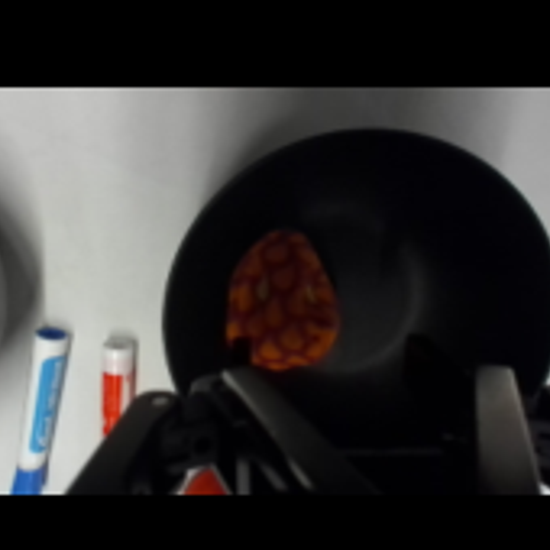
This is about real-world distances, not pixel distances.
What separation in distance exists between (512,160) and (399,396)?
14.7 cm

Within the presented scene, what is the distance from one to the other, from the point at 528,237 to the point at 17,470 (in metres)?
0.316

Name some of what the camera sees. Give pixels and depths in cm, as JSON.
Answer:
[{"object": "small red-orange ball", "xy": [283, 302], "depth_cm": 20.3}, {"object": "round matte black bowl", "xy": [512, 237], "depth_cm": 18.2}]

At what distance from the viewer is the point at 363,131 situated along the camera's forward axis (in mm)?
165

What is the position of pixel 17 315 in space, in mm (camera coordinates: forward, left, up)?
(233, 159, -25)

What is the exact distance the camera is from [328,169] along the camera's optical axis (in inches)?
7.84

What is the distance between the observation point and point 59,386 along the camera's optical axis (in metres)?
0.235

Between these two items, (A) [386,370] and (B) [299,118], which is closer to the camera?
(B) [299,118]

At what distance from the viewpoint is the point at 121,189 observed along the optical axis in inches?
8.72

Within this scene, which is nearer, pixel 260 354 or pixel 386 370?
pixel 260 354

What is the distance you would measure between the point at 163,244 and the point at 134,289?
33 mm

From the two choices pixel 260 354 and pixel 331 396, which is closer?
pixel 260 354

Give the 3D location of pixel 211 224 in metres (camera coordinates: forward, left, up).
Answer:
(0.176, 0.028, 0.022)

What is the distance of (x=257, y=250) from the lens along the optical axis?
0.683 feet

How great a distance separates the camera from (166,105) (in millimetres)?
215

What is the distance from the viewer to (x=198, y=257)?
18.1 centimetres

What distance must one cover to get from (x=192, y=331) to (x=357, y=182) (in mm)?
116

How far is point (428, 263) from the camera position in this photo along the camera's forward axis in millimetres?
227
